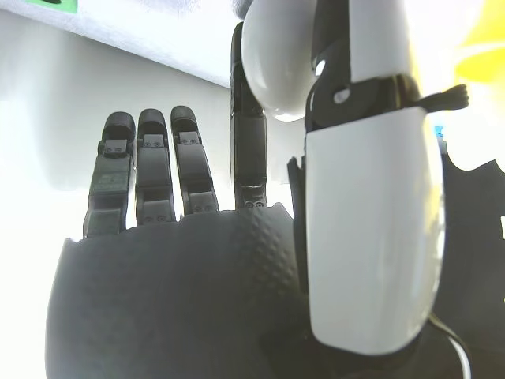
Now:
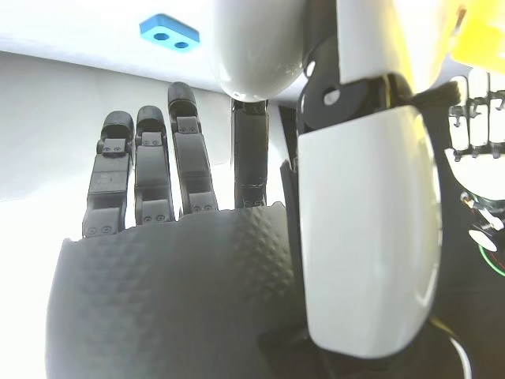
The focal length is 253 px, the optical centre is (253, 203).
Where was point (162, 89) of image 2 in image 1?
hidden
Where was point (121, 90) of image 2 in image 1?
[222, 116]
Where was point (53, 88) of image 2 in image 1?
[169, 105]
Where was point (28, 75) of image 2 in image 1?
[152, 91]
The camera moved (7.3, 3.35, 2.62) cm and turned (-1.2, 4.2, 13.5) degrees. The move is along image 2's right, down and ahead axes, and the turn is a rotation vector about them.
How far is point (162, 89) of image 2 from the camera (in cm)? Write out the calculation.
Match in image 1: hidden, so can't triangulate
Estimated depth ≈ 35.0 cm
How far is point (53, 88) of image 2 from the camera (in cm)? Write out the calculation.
Match in image 1: (169, 105)
Lens distortion: too large to triangulate
Estimated depth ≈ 26.8 cm
